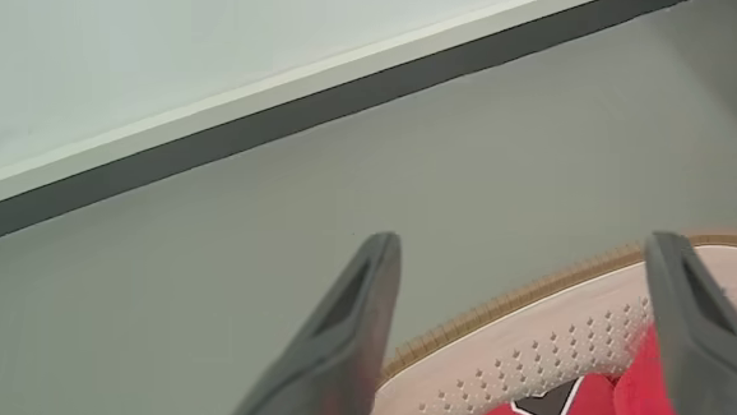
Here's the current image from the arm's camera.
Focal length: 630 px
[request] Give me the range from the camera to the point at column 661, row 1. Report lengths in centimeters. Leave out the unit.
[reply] 65.8
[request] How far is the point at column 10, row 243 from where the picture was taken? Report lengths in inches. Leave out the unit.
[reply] 26.9
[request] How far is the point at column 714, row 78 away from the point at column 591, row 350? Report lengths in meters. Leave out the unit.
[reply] 0.381
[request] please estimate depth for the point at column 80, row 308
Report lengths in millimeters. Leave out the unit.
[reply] 613
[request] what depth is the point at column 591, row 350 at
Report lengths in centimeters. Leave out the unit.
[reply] 37.5
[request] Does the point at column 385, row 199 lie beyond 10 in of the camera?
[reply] yep
